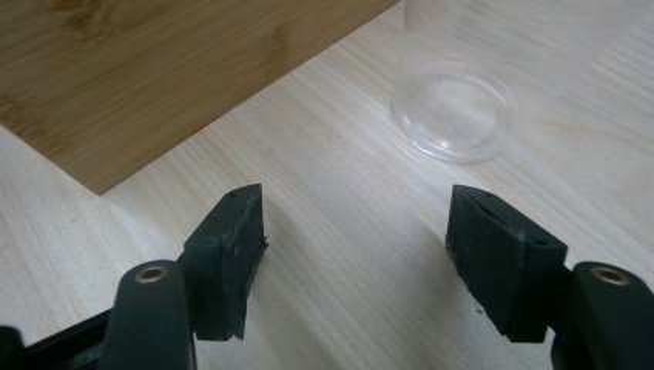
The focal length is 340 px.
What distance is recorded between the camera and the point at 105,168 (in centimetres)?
11.2

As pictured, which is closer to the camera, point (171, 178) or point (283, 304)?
point (283, 304)

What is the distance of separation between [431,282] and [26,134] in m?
0.120

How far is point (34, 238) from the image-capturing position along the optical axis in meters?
0.110

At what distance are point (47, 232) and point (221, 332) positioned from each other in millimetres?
86

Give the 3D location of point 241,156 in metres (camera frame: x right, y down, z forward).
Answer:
(-0.032, -0.011, 0.126)

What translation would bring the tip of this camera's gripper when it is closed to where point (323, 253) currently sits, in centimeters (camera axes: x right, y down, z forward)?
(-1.0, 1.6, -0.4)

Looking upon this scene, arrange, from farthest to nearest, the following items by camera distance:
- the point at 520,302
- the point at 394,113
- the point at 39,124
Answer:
the point at 394,113 > the point at 39,124 > the point at 520,302

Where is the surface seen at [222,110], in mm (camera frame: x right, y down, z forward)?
(-41, -30, 133)

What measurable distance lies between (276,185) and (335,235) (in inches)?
1.09

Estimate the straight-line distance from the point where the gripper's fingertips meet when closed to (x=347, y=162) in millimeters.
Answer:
19

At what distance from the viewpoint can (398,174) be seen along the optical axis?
12.2 centimetres

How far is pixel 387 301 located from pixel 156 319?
6.8cm

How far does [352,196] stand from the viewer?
0.386 ft

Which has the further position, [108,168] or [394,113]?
[394,113]

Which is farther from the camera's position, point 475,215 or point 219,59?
point 219,59

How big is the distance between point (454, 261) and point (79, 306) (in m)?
0.114

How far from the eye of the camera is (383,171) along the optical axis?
12.2 cm

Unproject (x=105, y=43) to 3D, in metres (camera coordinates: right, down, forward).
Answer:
(-0.058, -0.037, 0.087)

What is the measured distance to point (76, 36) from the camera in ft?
0.267

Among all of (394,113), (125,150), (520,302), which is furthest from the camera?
(394,113)

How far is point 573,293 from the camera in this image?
0.060m

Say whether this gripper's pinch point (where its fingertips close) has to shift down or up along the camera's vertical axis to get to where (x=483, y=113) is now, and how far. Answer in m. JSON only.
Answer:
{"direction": "up", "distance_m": 0.030}

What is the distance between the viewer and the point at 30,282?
103 mm

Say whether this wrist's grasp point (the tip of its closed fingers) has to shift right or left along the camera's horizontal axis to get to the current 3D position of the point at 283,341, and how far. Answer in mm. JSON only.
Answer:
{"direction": "left", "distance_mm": 21}

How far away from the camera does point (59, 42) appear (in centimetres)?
8.0

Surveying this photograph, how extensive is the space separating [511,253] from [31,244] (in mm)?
140
